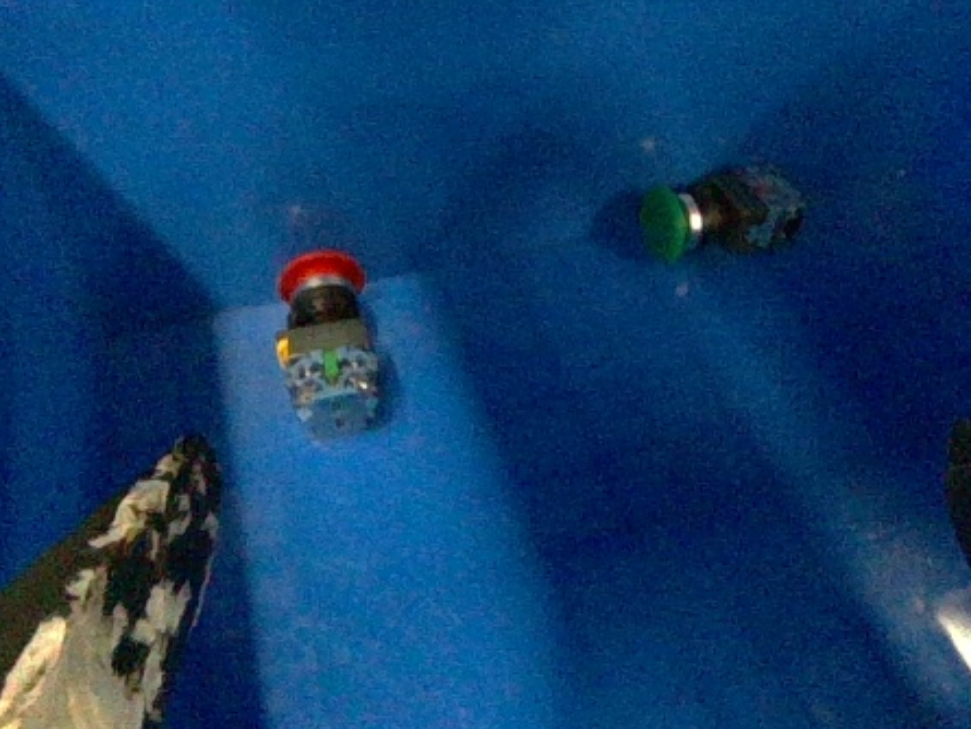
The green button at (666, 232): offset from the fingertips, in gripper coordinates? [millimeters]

Right by 65mm, down by 132mm, forward by 292mm

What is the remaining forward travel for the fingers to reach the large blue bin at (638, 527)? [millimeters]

162mm

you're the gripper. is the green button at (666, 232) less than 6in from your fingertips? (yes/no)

No

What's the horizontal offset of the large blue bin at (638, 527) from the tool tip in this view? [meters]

Right by 0.039m

